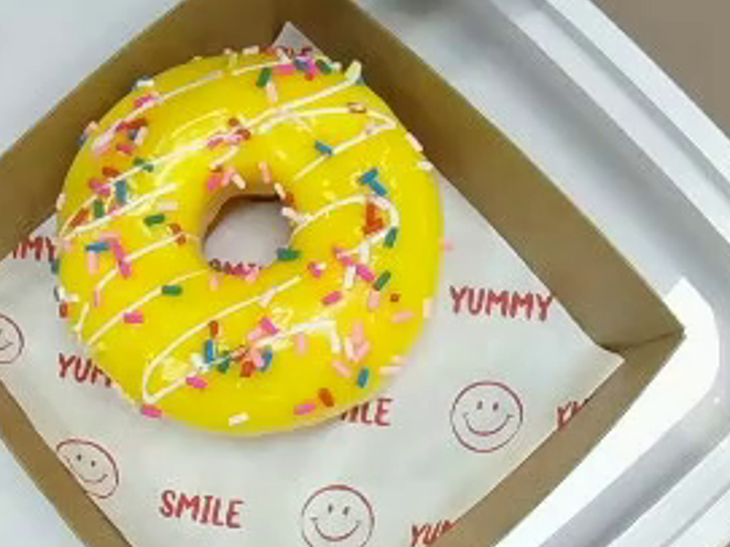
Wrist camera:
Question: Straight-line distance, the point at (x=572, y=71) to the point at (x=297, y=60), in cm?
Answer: 6.8 centimeters

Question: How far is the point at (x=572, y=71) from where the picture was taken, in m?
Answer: 0.239 meters

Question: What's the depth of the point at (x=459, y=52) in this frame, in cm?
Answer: 24.7 centimeters

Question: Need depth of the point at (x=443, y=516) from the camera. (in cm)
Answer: 22.4 centimeters

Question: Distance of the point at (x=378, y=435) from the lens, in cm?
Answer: 23.3 centimeters

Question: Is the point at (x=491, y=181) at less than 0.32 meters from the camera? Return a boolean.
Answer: true

